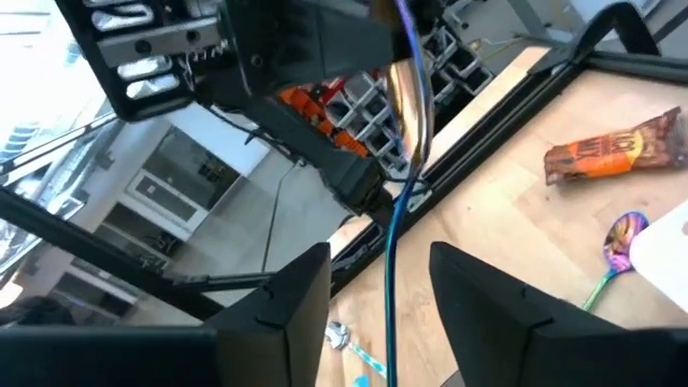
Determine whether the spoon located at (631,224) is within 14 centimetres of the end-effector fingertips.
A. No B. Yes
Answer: A
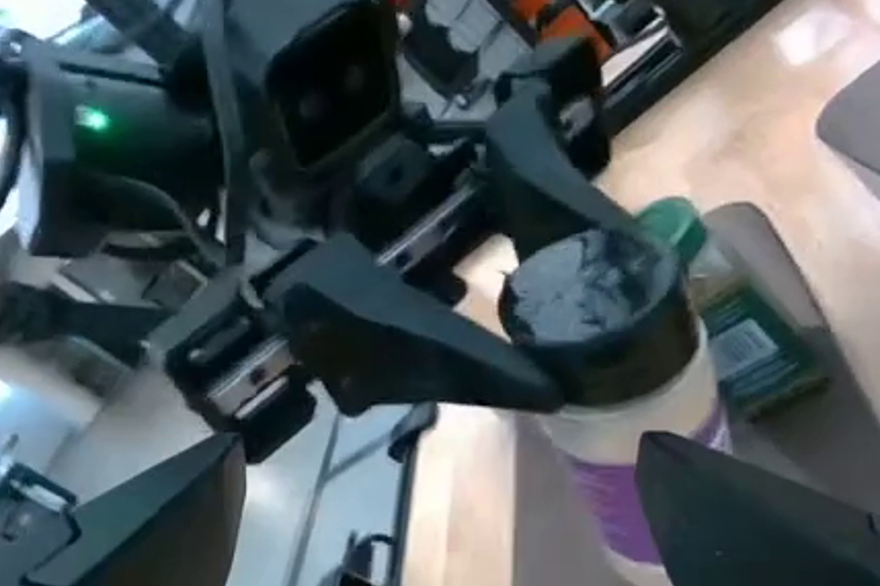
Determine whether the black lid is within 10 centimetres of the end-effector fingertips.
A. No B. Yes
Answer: B
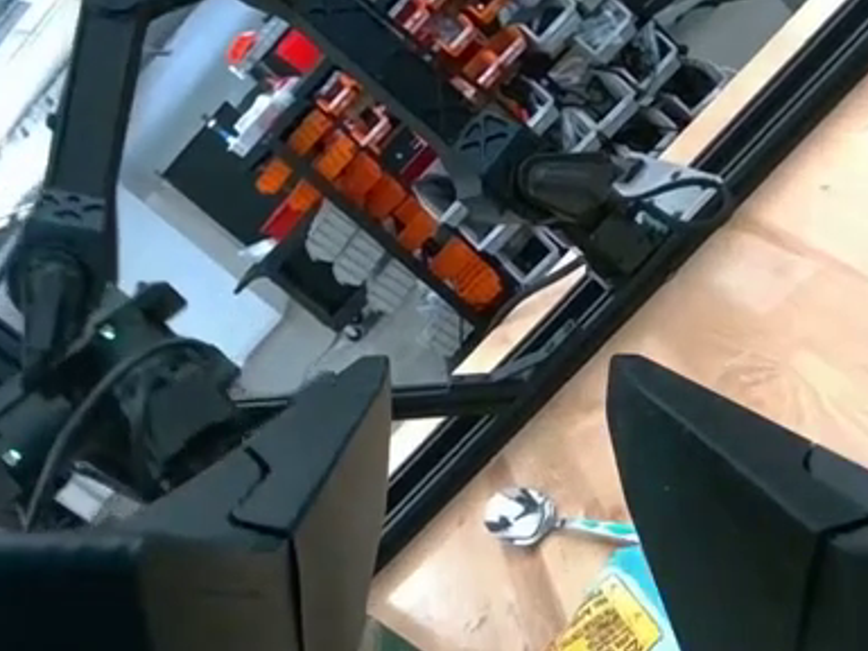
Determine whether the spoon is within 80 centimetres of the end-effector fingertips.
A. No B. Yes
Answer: B
